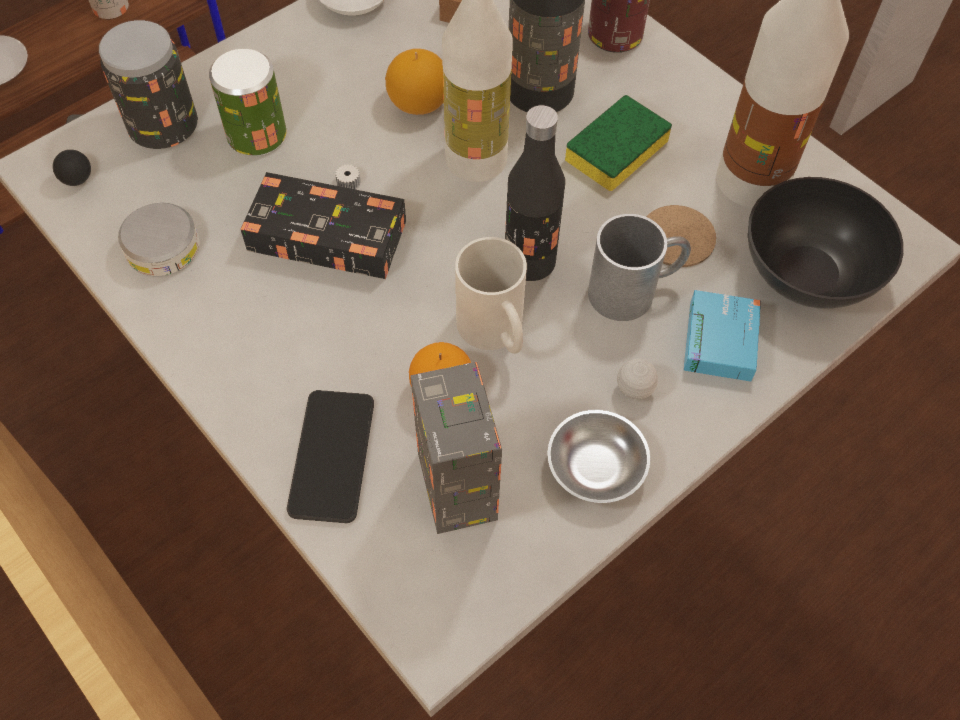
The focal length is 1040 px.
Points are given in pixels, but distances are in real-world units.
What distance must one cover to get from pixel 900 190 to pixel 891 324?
0.366m

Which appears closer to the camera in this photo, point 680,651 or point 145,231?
point 145,231

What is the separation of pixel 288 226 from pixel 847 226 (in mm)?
638

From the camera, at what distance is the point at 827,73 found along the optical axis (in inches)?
42.02

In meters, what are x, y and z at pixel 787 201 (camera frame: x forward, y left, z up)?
(1.195, -0.353, 0.182)

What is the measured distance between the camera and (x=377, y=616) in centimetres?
98.4

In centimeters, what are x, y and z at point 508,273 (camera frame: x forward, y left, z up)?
(112.2, -3.1, 9.3)

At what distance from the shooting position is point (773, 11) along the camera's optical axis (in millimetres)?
1058

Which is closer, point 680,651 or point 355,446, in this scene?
point 355,446

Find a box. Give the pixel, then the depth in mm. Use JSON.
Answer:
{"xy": [457, 446], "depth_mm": 896}

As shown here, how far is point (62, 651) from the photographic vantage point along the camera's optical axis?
715mm

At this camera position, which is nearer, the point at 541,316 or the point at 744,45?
the point at 541,316

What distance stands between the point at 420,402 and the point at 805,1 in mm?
547

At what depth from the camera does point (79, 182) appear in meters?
1.233

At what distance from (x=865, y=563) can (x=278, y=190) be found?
49.87 inches

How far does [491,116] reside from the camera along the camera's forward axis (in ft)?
3.836

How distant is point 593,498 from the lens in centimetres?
103.0

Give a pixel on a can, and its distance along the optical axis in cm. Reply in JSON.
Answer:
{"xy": [248, 101], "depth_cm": 119.5}

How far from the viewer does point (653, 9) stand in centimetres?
260.1
